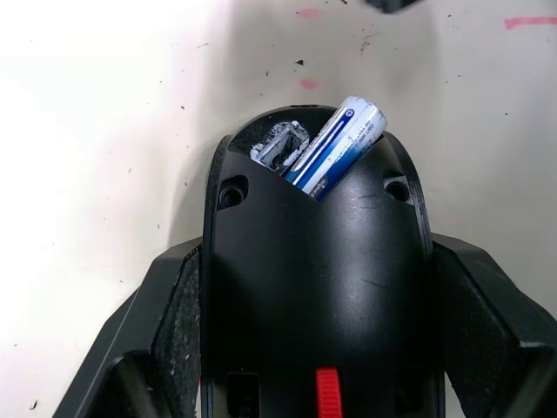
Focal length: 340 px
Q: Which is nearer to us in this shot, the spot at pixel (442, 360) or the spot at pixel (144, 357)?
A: spot at pixel (144, 357)
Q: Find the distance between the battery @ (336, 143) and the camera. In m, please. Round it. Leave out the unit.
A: 0.09
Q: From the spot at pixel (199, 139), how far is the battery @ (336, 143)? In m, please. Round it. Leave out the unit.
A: 0.05
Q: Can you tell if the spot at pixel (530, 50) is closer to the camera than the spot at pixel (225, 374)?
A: Nope
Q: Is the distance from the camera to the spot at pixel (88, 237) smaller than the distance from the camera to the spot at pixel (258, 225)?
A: Nope
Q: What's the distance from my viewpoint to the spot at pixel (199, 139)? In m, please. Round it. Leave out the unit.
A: 0.12
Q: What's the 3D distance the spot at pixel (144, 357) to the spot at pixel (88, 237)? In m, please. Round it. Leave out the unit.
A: 0.07
